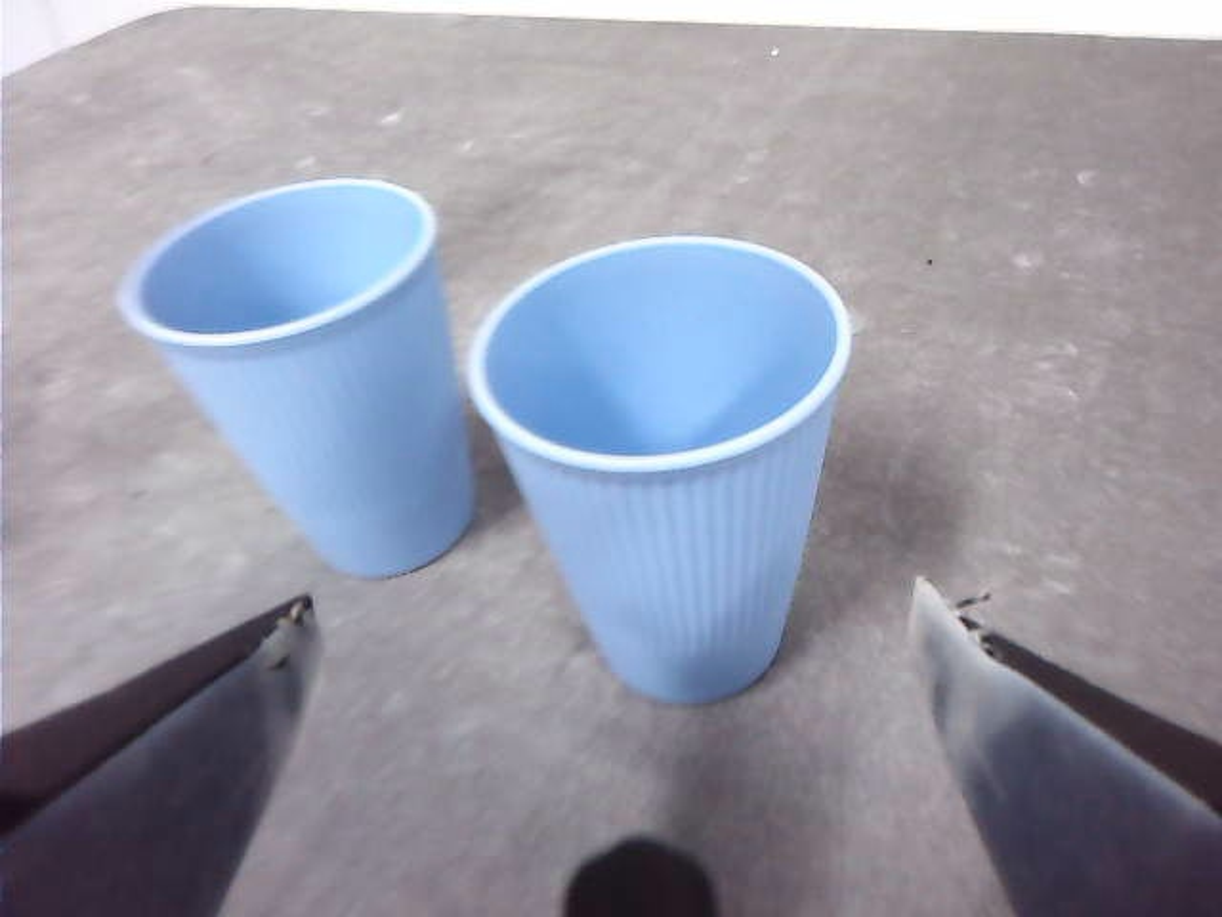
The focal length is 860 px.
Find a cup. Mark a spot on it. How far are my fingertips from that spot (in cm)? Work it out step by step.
Where the fingertips would meet: at (625, 621), depth: about 13.4 cm
Cup: at (655, 381), depth: about 23.6 cm
Forward = object depth - fingertip depth = 23.6 - 13.4 = 10.2 cm
Right of the fingertips: about 0.8 cm
Down from the fingertips: about -4.6 cm
Distance = sqrt(forward^2 + right^2 + down^2) = sqrt(10.2^2 + 0.8^2 + (-4.6)^2) = 11.2 cm
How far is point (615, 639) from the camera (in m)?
0.222
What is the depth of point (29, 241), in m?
0.493
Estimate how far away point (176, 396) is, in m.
0.371
